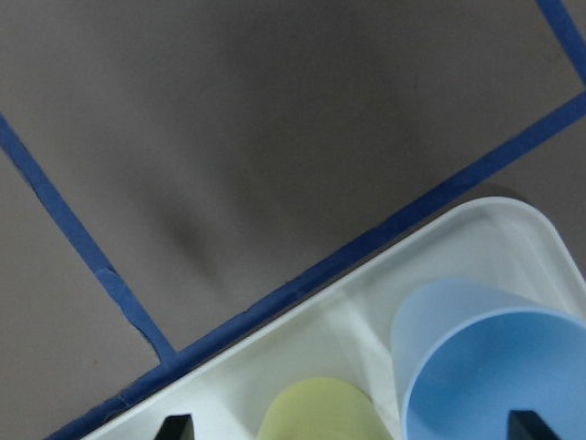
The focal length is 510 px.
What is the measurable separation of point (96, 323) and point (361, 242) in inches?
5.24

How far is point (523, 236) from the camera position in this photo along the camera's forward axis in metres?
0.24

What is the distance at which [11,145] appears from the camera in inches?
9.38

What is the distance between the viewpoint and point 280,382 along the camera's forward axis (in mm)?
248

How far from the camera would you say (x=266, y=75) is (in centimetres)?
23.4

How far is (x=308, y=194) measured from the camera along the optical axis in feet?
0.79

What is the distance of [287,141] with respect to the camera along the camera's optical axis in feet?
0.78

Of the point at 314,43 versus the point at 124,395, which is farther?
the point at 124,395

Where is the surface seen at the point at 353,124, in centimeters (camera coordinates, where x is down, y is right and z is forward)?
(-4.4, 2.8, 23.7)

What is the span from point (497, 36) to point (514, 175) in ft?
0.21

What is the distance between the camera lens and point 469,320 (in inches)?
6.58

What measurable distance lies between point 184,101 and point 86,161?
0.05m

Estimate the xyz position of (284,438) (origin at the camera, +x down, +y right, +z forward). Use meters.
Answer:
(0.082, -0.003, 0.189)

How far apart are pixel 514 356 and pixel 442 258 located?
0.05 meters

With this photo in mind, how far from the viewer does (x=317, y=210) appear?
0.24 meters

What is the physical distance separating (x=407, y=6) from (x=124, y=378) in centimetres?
21.9

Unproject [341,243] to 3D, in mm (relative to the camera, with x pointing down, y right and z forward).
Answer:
(11, 23, 244)

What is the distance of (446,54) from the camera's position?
23.3 cm
